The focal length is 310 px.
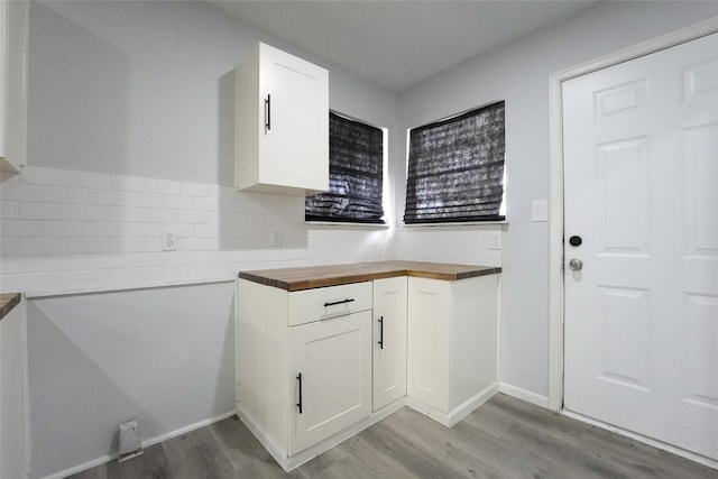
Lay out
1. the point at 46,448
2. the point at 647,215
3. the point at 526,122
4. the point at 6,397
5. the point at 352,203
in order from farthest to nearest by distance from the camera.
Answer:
the point at 352,203, the point at 526,122, the point at 647,215, the point at 46,448, the point at 6,397

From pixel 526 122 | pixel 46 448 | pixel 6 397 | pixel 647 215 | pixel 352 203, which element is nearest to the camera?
pixel 6 397

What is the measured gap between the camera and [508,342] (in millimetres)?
2141

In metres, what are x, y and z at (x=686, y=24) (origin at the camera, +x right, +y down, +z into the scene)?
(1.58, -1.04, 1.51)

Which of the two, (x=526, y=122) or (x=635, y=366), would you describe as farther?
(x=526, y=122)

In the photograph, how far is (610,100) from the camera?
5.74ft

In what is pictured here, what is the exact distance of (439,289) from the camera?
1.83 metres

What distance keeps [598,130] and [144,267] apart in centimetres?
258

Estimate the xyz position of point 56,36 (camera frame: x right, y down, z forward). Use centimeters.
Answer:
(-134, -90, 139)

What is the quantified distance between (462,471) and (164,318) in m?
1.64

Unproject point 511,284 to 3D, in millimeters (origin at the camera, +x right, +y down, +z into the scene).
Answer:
(1033, 305, 2129)

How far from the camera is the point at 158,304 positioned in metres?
1.63

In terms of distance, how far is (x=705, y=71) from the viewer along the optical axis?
1.48 metres

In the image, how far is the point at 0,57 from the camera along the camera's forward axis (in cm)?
105

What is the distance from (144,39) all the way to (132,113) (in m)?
0.40

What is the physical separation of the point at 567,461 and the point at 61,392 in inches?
92.5

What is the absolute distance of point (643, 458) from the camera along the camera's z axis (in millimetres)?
1511

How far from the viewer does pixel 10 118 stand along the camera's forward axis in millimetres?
1148

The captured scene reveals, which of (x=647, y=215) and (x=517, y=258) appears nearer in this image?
(x=647, y=215)

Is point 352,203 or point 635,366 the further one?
point 352,203

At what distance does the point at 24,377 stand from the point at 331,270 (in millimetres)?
1433

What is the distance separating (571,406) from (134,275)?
2554 mm

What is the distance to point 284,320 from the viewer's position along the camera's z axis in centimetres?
145
